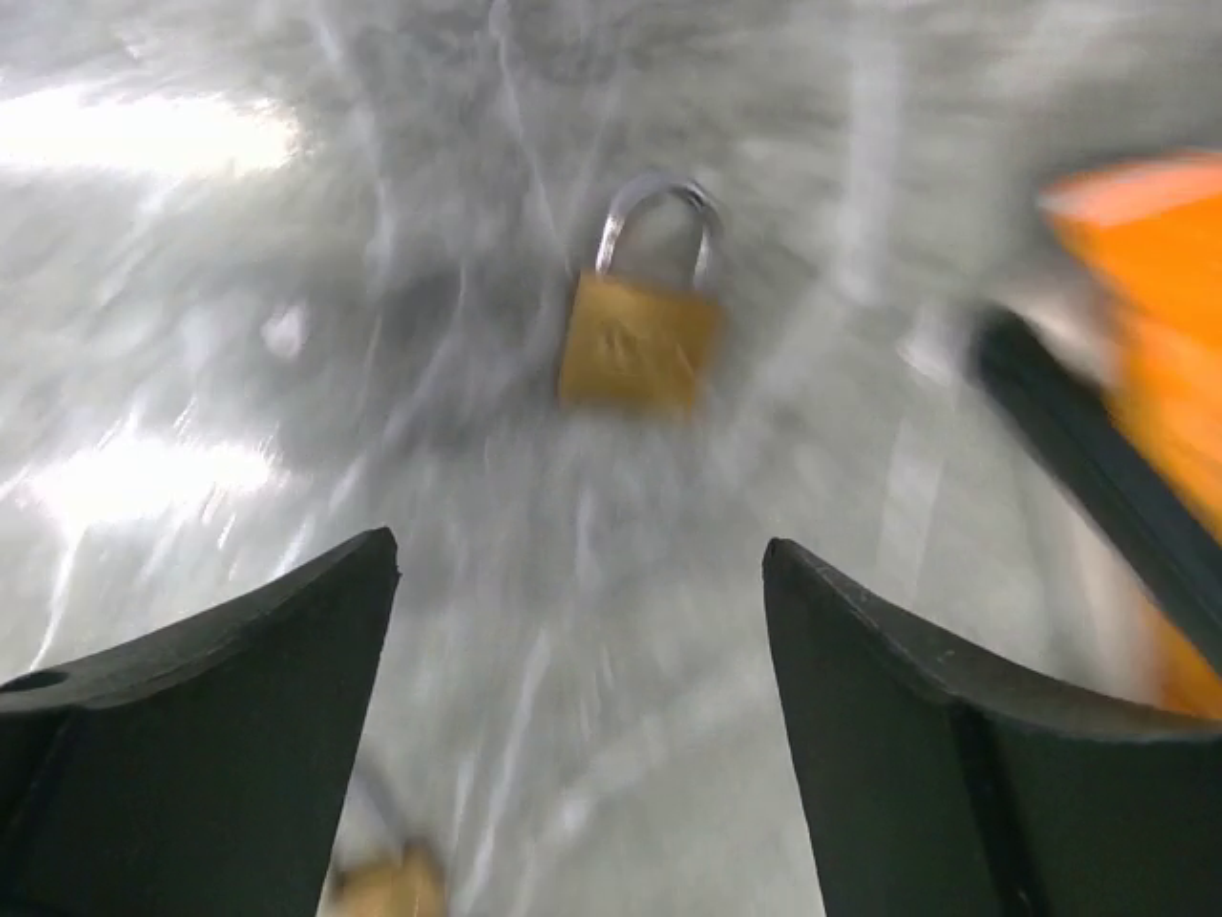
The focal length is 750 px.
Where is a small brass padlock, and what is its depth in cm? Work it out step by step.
Location: (638, 348)
Edges: (629, 406), (673, 177)
Size in the image = √((673 − 629)² + (406 − 177)²) = 233 px
True size ≈ 5.6 cm
Distance = focal length × true size / size in the image = 750 × 5.6 / 233 = 18.0 cm
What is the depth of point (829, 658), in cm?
10.5
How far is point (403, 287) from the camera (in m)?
0.172
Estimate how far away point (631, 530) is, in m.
0.216
